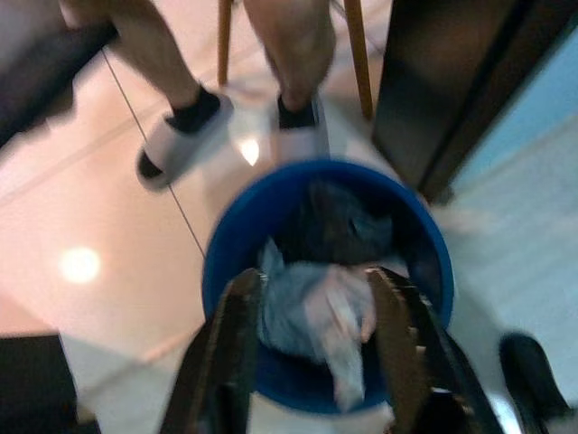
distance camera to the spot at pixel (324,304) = 51.0cm
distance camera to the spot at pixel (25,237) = 82.1cm
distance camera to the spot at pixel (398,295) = 9.3cm
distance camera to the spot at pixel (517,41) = 32.9cm
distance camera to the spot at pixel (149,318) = 71.9cm
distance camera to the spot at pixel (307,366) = 52.0cm
